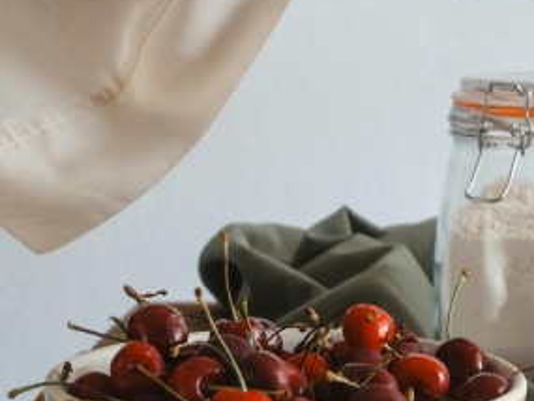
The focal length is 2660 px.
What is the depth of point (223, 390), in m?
1.114
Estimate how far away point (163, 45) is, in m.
1.360
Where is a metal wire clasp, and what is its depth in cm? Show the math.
Position in the image: (499, 137)
Edges: (482, 201), (516, 85)
Size in pixels = √((516 - 482)² + (201 - 85)²) = 121 px
Real size ≈ 6.8 cm
Distance = focal length × real size / size in pixels = 2660 × 6.8 / 121 = 149.5 cm
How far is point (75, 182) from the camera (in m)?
1.400
